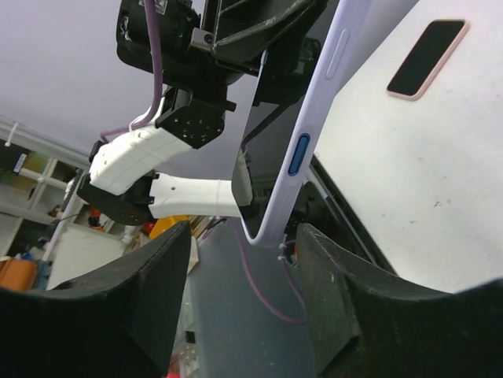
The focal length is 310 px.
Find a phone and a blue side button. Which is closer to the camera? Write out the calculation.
Phone: pixel (441, 37), depth ≈ 53.3 cm
Blue side button: pixel (299, 153), depth ≈ 12.9 cm
Comparison: 12.9 < 53.3
Closer to the camera: blue side button
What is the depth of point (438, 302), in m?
0.044
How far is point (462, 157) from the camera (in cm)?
44.4
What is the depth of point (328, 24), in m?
0.117
